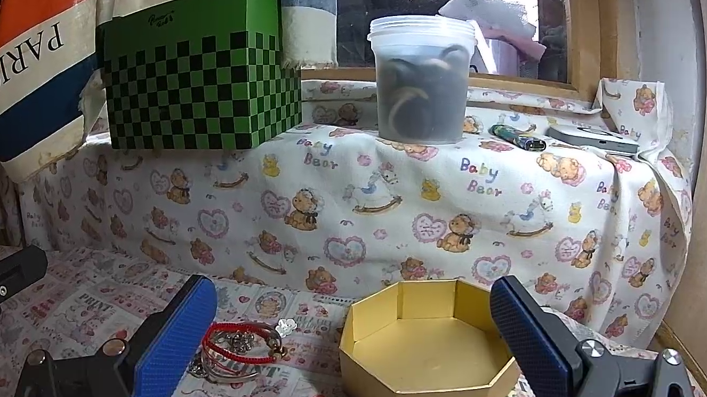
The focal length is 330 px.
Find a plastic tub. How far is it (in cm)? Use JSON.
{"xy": [421, 79], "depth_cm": 24.8}
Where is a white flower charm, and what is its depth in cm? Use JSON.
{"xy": [286, 324], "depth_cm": 24.4}
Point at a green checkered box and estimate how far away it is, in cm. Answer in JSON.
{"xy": [200, 79], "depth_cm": 23.2}
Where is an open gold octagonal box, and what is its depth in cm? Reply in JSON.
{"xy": [424, 362], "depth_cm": 20.7}
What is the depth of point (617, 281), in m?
0.245
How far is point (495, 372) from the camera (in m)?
0.185
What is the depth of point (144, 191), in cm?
30.1
